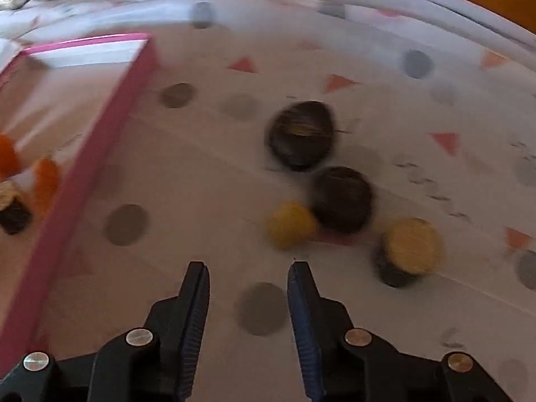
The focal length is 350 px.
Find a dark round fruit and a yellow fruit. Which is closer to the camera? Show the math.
Dark round fruit: at (300, 133), depth ≈ 22.2 cm
Yellow fruit: at (290, 224), depth ≈ 19.0 cm
Depths: 19.0 < 22.2
Closer to the camera: yellow fruit
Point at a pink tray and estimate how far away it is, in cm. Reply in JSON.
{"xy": [63, 100], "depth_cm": 29.5}
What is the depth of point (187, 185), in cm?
23.1
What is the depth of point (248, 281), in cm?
19.2
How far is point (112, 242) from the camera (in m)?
0.21
